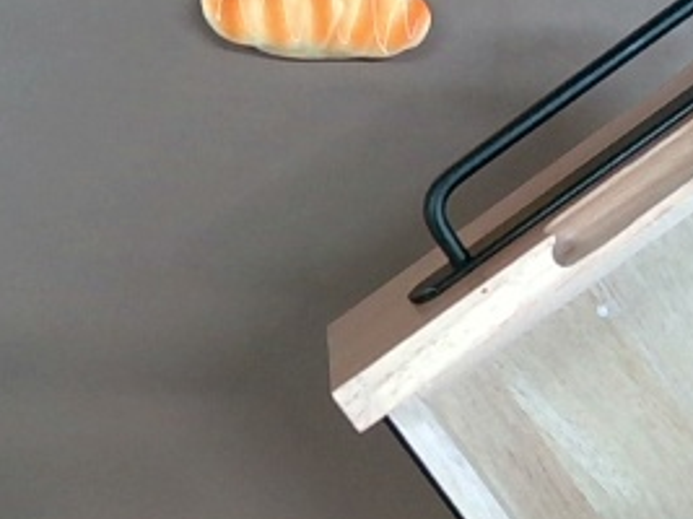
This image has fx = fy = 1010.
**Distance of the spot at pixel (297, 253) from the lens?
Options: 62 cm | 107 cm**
62 cm

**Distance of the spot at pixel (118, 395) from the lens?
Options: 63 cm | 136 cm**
63 cm

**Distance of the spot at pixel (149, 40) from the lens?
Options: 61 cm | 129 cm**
61 cm

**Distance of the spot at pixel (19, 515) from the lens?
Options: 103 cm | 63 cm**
63 cm

